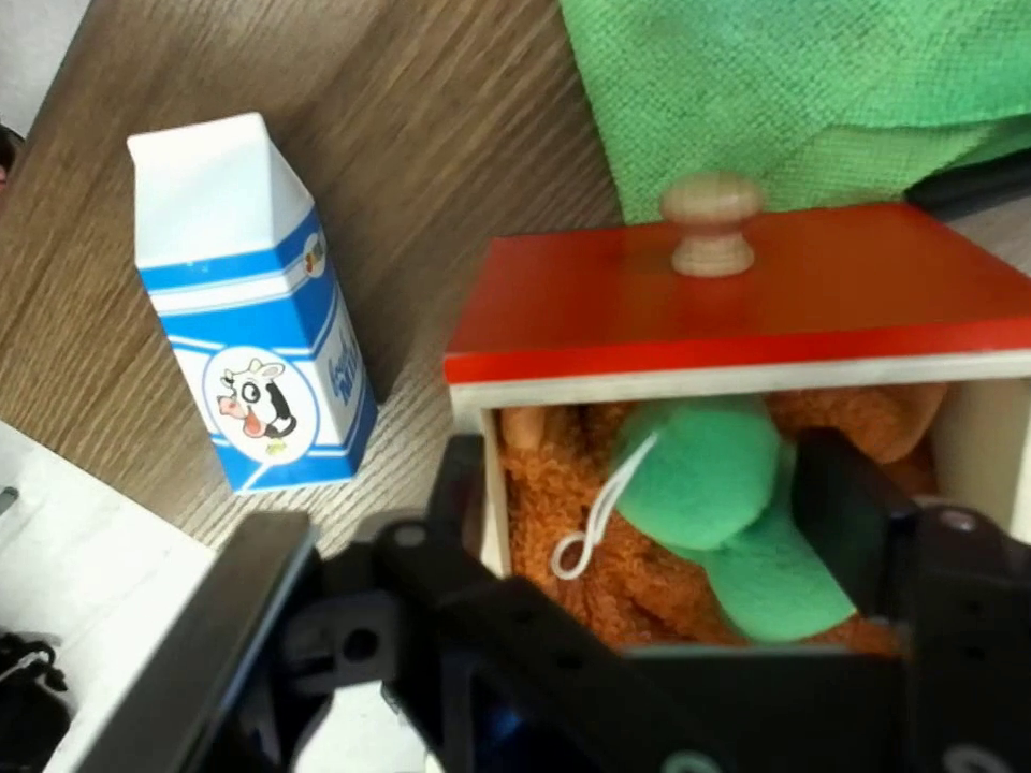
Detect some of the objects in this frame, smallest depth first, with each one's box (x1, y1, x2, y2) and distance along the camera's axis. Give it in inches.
green plush toy: [615, 396, 855, 643]; 6.5 in
brown plush toy: [500, 384, 945, 654]; 7.0 in
blue white milk carton: [128, 113, 377, 493]; 8.0 in

